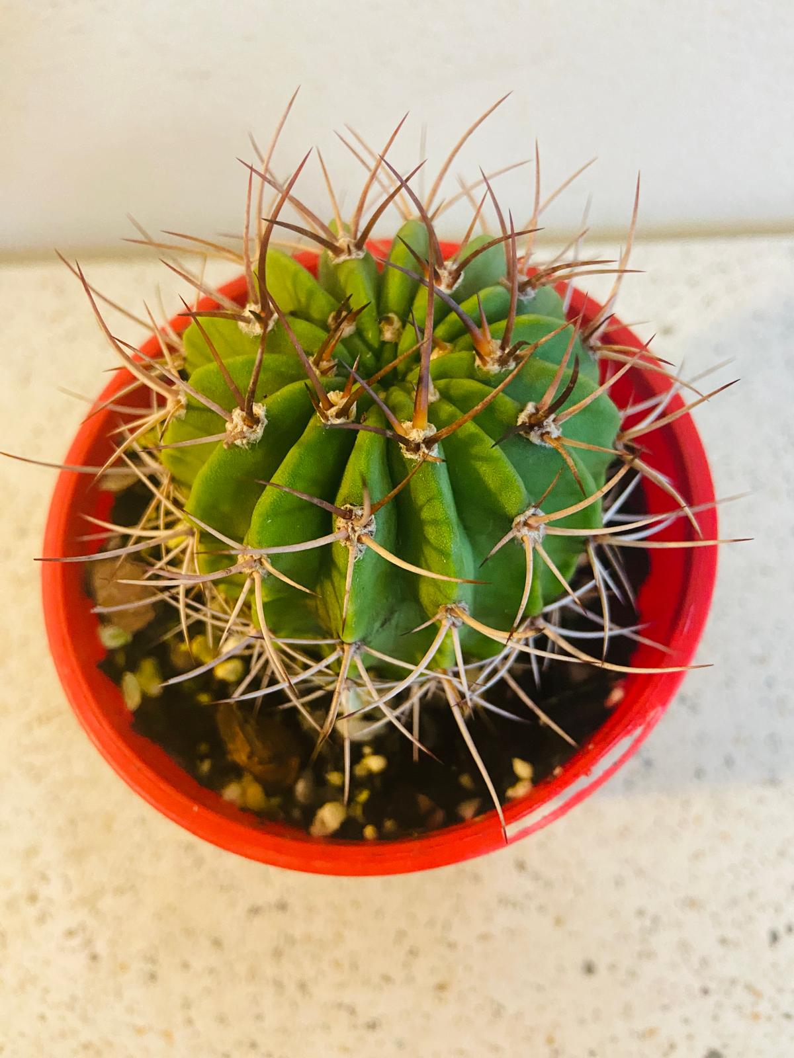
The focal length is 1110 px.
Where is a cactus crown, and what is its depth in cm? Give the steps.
Position in the image: (380, 455)
Edges: (327, 735), (454, 153)
Apparent span = √((454 - 327)² + (735 - 153)²) = 596 px
Actual span ≈ 9.4 cm
Depth = focal length · actual span / apparent span = 1110 · 9.4 / 596 = 17.5 cm
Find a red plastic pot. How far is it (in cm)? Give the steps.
Position in the image: (439, 849)
Edges: (69, 695), (704, 621)
Apparent span = √((704 - 69)² + (695 - 621)²) = 639 px
Actual span ≈ 12.0 cm
Depth = focal length · actual span / apparent span = 1110 · 12.0 / 639 = 20.8 cm
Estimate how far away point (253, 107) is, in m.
0.260
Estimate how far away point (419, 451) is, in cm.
16.2
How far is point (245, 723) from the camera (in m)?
0.218
